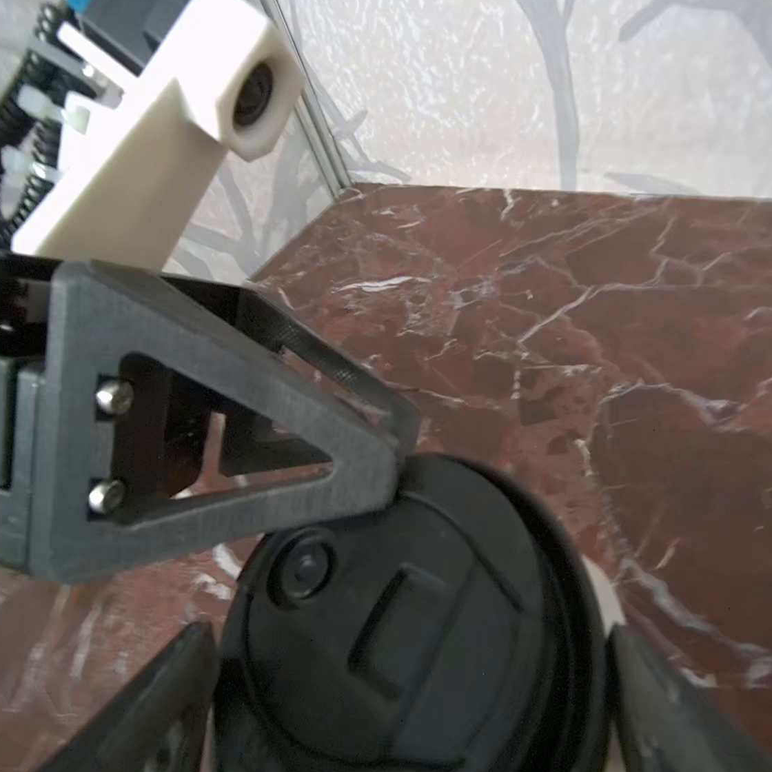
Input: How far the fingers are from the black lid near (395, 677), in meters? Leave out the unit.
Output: 0.008
